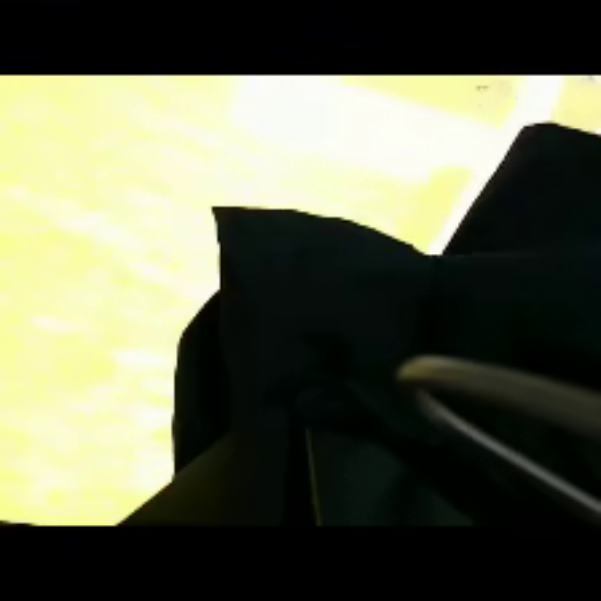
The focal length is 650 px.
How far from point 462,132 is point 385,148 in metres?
0.055

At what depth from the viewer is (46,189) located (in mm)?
364

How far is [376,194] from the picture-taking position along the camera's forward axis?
40.6 centimetres

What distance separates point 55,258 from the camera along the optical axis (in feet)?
1.200

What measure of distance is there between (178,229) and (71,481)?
158 millimetres

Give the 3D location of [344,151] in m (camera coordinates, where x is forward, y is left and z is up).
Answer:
(0.401, -0.040, 0.099)

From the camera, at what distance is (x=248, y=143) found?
1.275ft

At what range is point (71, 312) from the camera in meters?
0.368

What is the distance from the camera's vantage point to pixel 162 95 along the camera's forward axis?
1.239ft

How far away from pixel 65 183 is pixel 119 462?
163mm

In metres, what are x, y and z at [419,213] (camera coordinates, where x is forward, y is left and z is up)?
(0.412, -0.089, 0.062)

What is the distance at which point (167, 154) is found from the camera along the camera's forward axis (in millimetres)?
379

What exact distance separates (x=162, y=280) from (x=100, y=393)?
7.4 centimetres

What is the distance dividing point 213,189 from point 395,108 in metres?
0.128

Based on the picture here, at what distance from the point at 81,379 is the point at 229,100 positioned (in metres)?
0.186

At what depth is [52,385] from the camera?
0.365 m

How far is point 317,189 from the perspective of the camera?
0.398m

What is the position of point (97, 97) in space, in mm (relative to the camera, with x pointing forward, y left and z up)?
(370, 105, 123)
